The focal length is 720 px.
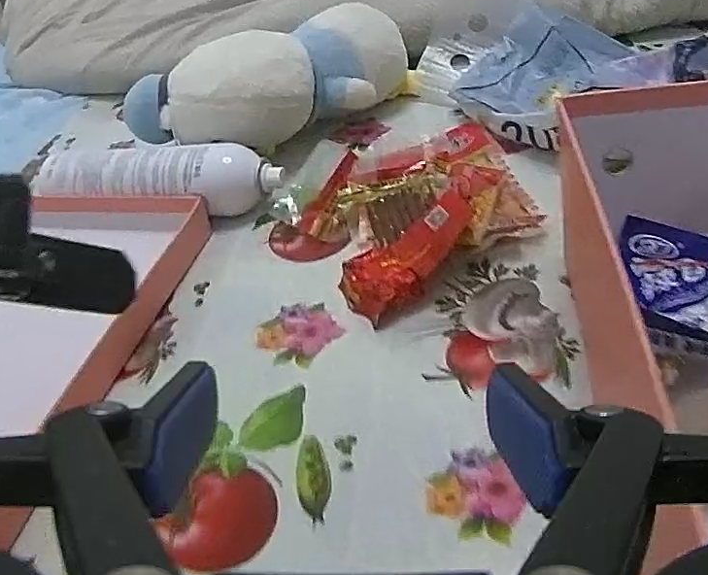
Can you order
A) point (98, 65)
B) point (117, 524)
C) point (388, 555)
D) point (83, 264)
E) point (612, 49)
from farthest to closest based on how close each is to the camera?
point (98, 65)
point (612, 49)
point (388, 555)
point (83, 264)
point (117, 524)

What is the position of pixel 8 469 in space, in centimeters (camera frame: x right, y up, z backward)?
(-4.4, -2.4, -8.3)

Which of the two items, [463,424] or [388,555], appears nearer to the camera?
[388,555]

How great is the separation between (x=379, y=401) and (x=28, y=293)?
259 mm

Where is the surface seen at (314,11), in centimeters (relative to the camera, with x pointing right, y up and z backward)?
(-4.2, 28.6, -71.2)

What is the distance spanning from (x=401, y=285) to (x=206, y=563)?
209 mm

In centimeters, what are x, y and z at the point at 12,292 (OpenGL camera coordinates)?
(-8.5, -0.3, -16.6)

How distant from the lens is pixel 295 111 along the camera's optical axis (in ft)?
1.945

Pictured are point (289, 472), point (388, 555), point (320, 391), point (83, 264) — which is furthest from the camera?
point (320, 391)

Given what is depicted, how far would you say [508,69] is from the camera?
631 mm

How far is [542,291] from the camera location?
45.4 centimetres

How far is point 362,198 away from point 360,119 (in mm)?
161

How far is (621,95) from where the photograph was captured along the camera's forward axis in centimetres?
40.1

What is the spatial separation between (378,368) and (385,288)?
0.054 metres

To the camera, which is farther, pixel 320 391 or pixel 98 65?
pixel 98 65

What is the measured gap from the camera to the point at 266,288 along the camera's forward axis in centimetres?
50.3

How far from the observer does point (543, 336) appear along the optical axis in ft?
1.385

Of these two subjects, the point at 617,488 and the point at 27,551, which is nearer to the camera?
the point at 617,488

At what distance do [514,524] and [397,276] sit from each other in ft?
0.600

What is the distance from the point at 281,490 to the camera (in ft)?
1.207

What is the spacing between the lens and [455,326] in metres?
0.445

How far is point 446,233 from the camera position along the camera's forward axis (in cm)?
46.6

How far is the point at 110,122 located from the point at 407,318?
49.4 centimetres
